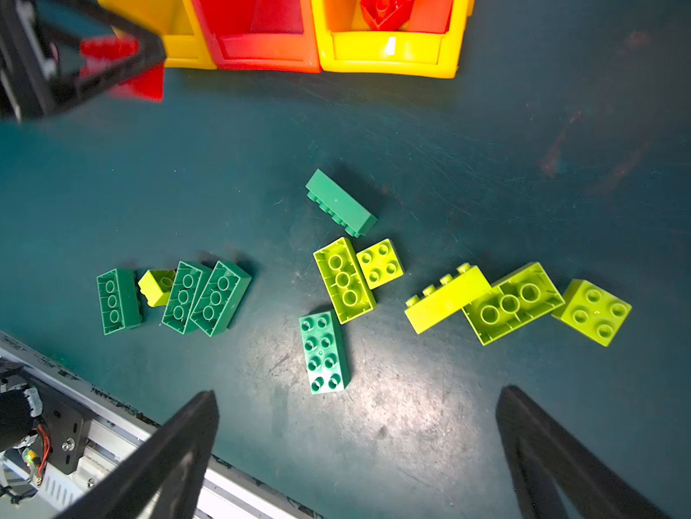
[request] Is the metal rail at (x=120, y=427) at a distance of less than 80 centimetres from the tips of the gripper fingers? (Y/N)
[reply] Y
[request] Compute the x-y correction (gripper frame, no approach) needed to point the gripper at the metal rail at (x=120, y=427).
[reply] left by 26.4 centimetres and down by 23.0 centimetres
